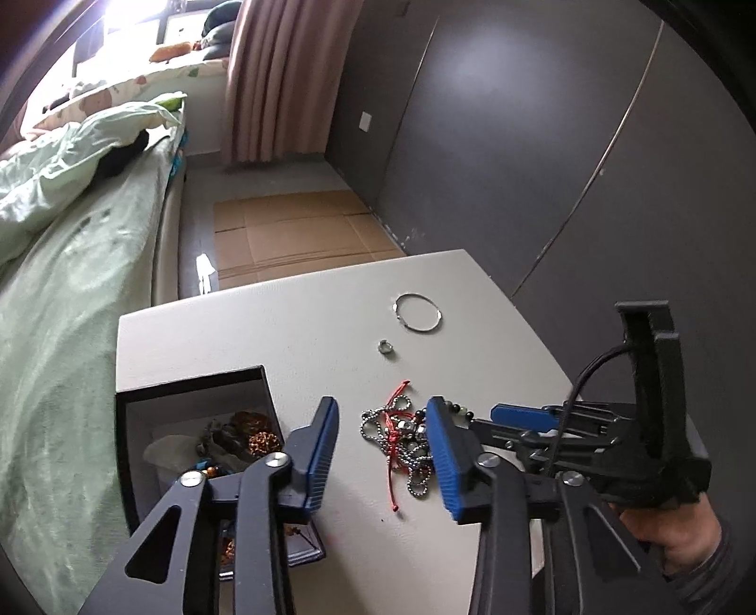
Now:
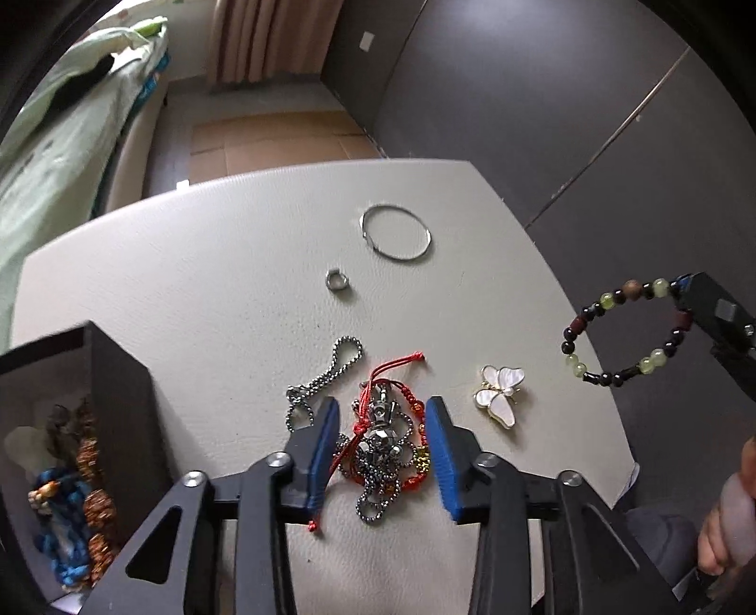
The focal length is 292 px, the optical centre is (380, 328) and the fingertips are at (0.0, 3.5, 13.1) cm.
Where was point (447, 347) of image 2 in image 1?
[464, 389]
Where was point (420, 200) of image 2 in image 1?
[432, 286]
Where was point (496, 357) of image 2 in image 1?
[501, 396]
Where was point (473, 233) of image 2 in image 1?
[470, 307]
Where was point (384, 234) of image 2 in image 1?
[410, 315]
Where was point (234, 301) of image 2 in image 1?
[321, 363]
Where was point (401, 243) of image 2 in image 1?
[422, 320]
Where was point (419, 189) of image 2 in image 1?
[429, 278]
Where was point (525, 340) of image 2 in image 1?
[518, 382]
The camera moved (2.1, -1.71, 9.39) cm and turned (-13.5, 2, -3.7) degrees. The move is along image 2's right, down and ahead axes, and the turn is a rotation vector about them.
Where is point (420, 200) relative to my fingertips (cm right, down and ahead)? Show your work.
In image 1: (432, 286)
Lens distortion: too large to triangulate
Depth ≈ 21.6 cm
Right of the camera ≈ 3.2 cm
Down from the camera ≈ -10.2 cm
Offset = (right, down, depth) − fingertips = (3.2, -10.2, 21.6) − (0.0, 3.5, 13.1) = (3.2, -13.7, 8.5) cm
Between the fingers? no
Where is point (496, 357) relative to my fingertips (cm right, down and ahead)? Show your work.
In image 1: (501, 396)
Lens distortion: too large to triangulate
Depth ≈ 17.9 cm
Right of the camera ≈ 7.6 cm
Down from the camera ≈ 1.9 cm
Offset = (right, down, depth) − fingertips = (7.6, 1.9, 17.9) − (0.0, 3.5, 13.1) = (7.6, -1.6, 4.8) cm
Between the fingers? no
